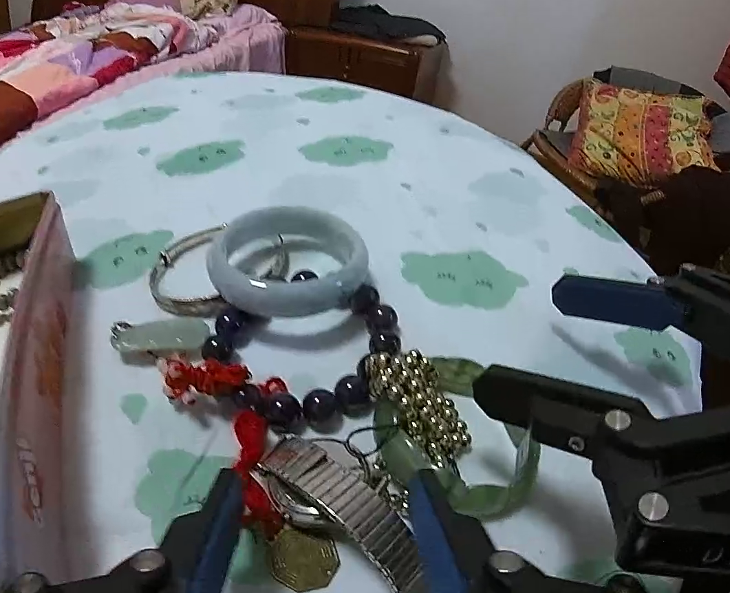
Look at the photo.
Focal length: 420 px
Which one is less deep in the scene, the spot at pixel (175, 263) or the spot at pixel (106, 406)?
spot at pixel (106, 406)
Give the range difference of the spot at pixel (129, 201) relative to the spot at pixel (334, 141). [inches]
-3.1
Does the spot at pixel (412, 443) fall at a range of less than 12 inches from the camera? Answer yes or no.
yes
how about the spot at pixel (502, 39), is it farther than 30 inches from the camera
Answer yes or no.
yes
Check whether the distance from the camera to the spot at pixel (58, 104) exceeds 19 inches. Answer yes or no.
yes
